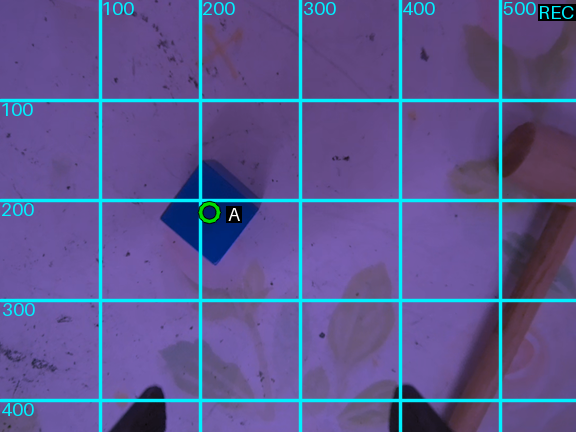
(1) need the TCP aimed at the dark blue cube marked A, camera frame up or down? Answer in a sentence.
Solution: Go up.
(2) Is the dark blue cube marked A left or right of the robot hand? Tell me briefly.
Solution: Going by the photo, left.
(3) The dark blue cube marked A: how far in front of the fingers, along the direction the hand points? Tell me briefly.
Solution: About 2.7 inches, forward only.
